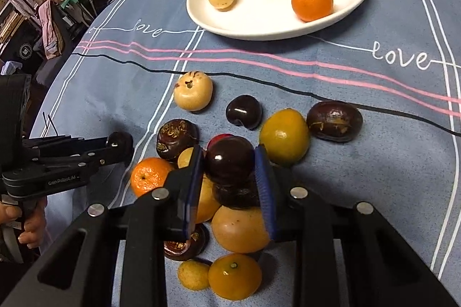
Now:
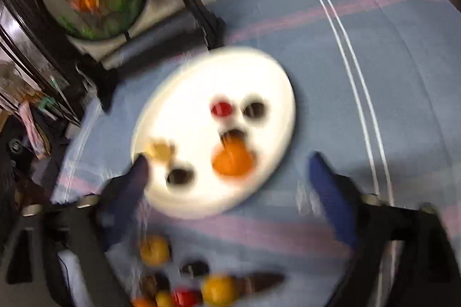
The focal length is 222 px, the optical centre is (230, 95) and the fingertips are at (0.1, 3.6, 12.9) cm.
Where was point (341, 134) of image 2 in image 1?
[408, 11]
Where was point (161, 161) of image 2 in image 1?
[222, 6]
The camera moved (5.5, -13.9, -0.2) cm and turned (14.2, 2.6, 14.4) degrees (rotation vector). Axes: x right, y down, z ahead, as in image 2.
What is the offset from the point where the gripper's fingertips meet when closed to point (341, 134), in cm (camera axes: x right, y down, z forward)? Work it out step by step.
In image 1: (408, 11)
Lens distortion: too large to triangulate
Depth: about 21.6 cm
Right of the camera: about 12.0 cm
Down from the camera: about 4.2 cm
From the fingertips = (right, down, depth) - fingertips = (12.0, 4.2, 21.6) - (0.1, 3.6, 12.9) = (11.9, 0.6, 8.7) cm
Would the fingertips close on that exact spot? no
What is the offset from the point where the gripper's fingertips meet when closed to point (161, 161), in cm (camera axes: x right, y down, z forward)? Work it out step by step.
In image 1: (222, 6)
Lens distortion: too large to triangulate
Depth: about 29.4 cm
Right of the camera: about -9.8 cm
Down from the camera: about 9.3 cm
From the fingertips = (right, down, depth) - fingertips = (-9.8, 9.3, 29.4) - (0.1, 3.6, 12.9) = (-9.9, 5.7, 16.5) cm
Would the fingertips close on that exact spot? no
